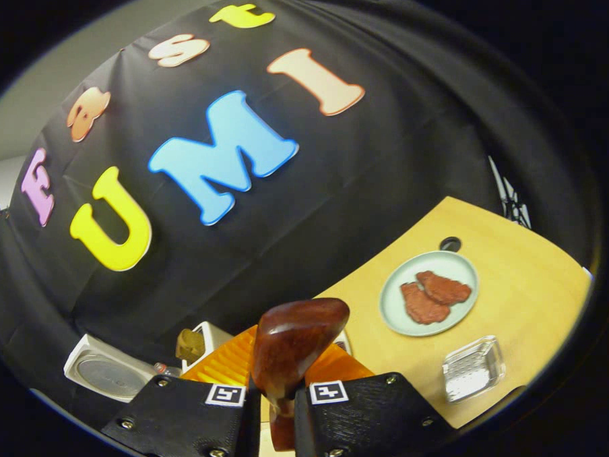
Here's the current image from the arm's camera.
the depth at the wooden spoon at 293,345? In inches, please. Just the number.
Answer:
2.2
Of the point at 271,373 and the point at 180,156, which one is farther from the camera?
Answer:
point at 180,156
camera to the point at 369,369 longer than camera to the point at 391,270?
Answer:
Nope
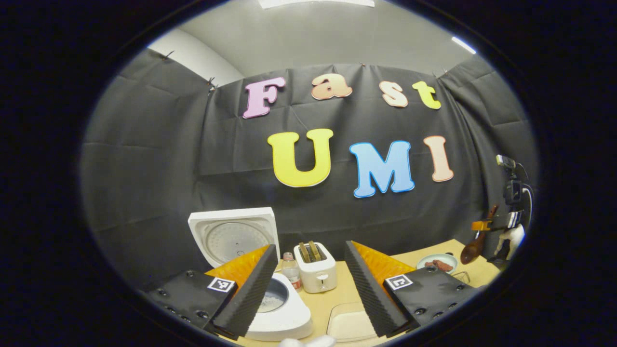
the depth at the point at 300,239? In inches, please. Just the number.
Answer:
32.0
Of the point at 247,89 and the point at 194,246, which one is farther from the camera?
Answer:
point at 247,89
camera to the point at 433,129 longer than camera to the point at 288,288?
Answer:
Yep
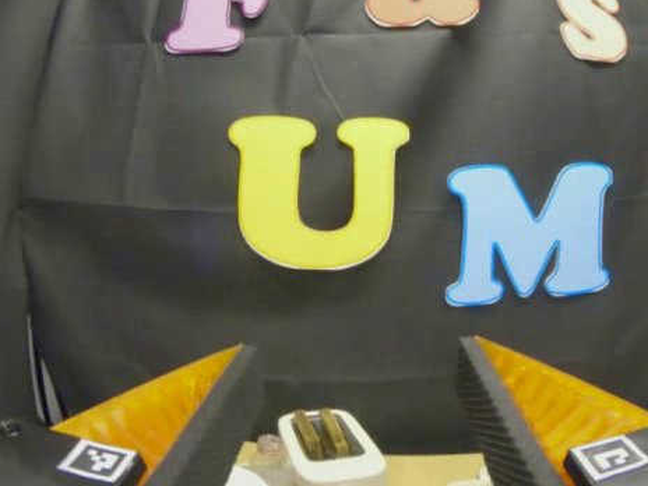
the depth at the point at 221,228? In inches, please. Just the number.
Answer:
36.1
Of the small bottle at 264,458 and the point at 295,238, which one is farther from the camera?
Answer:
point at 295,238
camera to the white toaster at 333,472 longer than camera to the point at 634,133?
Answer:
Nope
